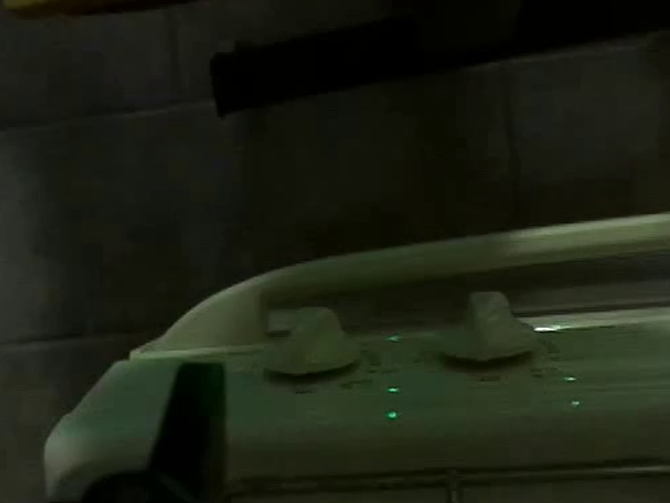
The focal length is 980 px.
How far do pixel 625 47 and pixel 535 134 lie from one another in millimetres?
212

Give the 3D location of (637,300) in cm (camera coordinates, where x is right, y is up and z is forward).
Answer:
(19.2, -3.2, 63.3)

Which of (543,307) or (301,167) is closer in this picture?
(543,307)

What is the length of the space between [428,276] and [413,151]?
3.820 feet

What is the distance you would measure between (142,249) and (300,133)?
0.366 m

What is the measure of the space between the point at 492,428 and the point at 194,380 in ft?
1.141

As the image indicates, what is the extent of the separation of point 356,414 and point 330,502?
47mm

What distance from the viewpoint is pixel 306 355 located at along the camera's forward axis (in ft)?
1.825

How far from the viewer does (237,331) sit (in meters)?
0.649

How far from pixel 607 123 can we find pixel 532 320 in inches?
48.93

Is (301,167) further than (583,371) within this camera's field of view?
Yes

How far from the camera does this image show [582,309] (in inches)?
24.80

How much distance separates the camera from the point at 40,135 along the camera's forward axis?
1.835 metres

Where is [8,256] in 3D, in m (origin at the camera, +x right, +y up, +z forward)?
(-0.623, -0.009, 1.854)

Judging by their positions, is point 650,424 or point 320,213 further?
point 320,213

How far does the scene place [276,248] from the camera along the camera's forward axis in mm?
1811

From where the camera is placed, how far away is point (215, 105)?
177.2 centimetres

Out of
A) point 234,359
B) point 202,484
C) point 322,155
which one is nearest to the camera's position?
point 202,484

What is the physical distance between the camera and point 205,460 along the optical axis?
0.130 meters

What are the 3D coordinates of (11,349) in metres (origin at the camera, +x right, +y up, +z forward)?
(-0.624, -0.190, 1.862)

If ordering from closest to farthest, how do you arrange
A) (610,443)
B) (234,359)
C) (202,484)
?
(202,484) < (610,443) < (234,359)

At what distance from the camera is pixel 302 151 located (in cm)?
179.9

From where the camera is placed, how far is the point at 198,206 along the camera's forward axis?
1.817 metres
